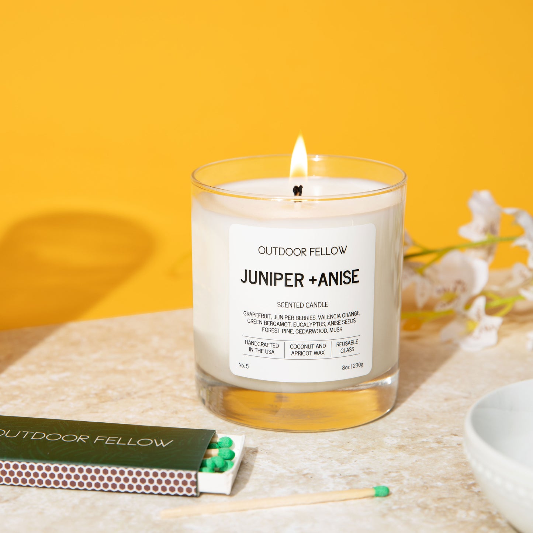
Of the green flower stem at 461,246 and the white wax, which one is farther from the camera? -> The green flower stem.
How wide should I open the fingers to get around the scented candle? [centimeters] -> Roughly 7.6 cm.
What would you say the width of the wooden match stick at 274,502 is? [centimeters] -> Roughly 0.3 cm.
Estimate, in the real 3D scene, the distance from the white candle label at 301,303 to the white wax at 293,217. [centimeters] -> Roughly 3.1 cm.
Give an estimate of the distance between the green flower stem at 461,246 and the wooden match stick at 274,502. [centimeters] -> Roughly 19.6 cm.
